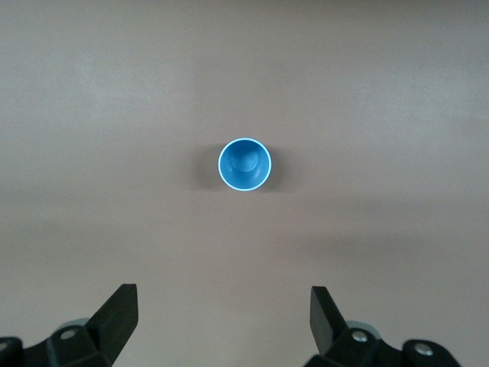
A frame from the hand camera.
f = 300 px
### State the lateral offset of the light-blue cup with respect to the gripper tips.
It's 1.3 cm right.

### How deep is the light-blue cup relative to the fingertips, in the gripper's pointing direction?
Close to 36.6 cm.

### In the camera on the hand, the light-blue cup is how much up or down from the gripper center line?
Roughly 6.1 cm up.

